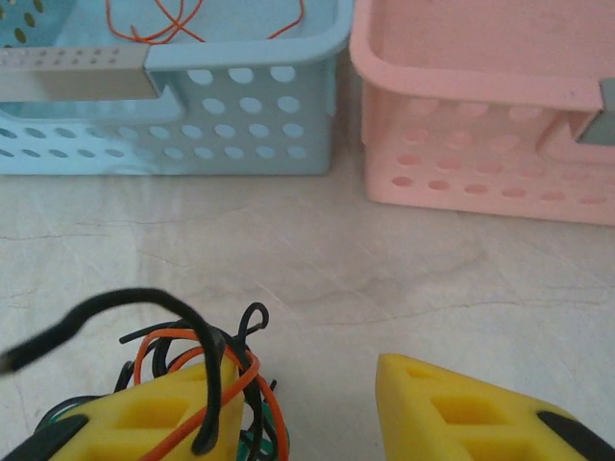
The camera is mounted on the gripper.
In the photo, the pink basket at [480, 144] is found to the right of the gripper.
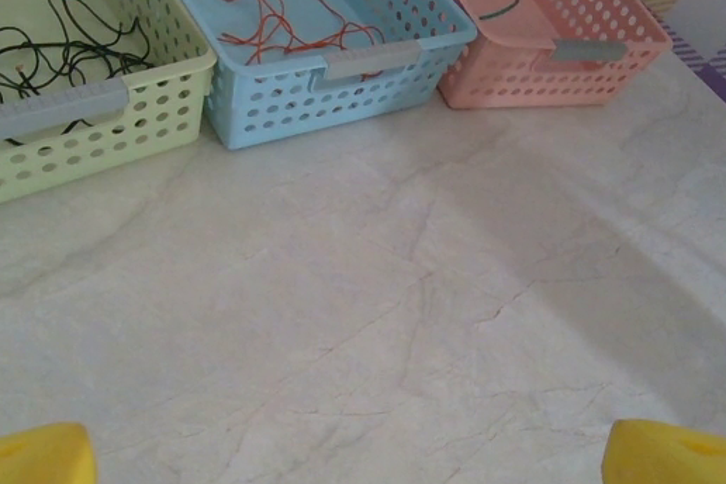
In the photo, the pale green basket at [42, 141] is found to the left of the gripper.
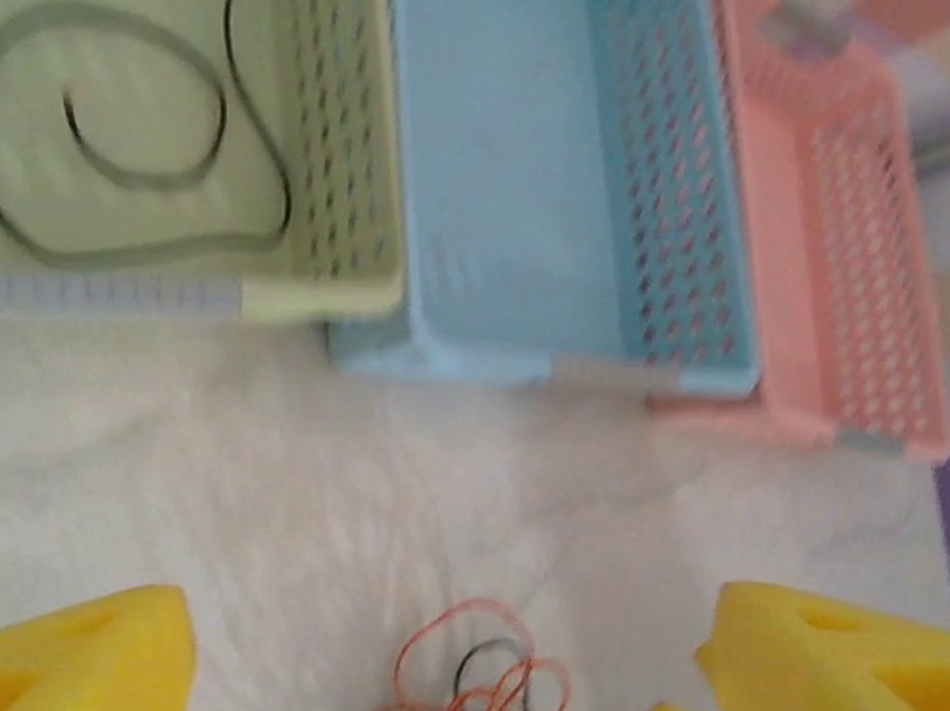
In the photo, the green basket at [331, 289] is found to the left of the gripper.
